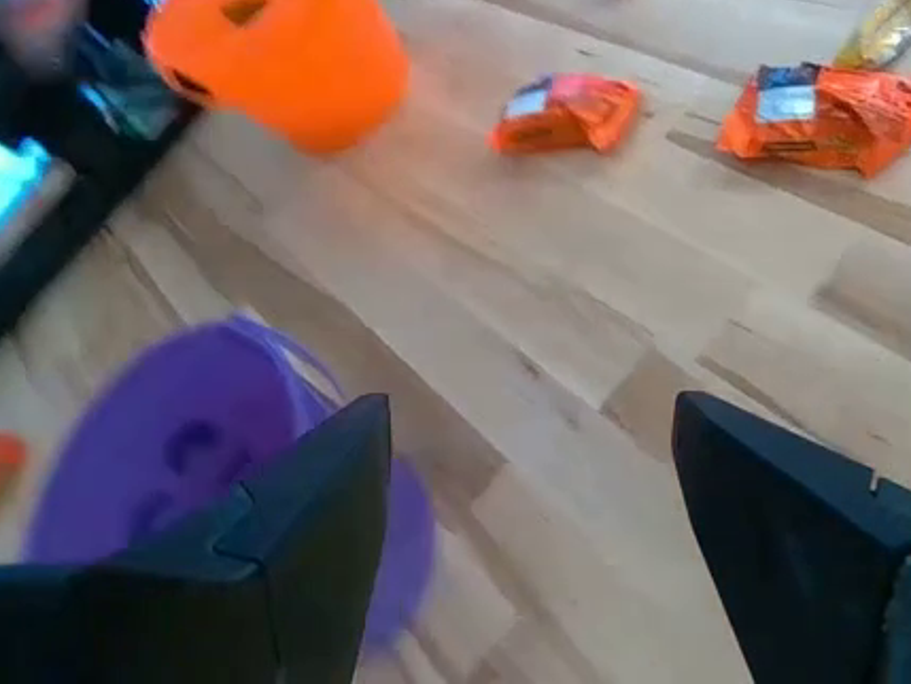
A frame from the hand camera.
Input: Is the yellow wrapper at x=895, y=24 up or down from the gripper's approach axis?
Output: up
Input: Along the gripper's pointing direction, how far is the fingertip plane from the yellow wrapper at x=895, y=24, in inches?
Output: 9.8 in
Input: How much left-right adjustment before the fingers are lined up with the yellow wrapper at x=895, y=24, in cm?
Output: right by 18.0 cm
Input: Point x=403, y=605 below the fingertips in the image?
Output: yes
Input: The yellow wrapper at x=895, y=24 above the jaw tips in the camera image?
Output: yes
